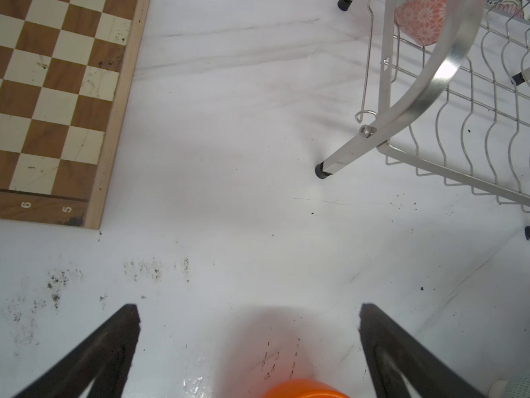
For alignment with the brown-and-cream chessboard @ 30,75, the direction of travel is left.
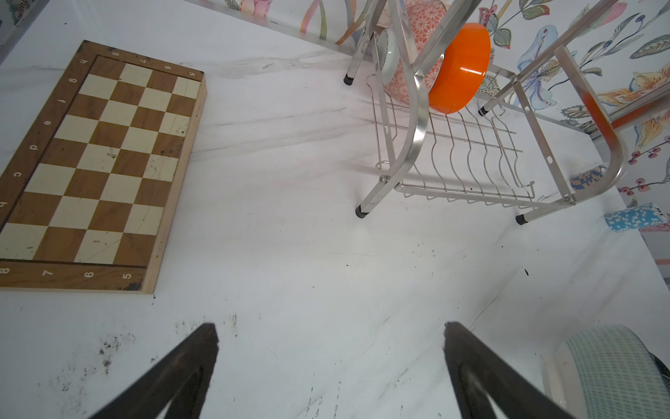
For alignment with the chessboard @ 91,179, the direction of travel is left.
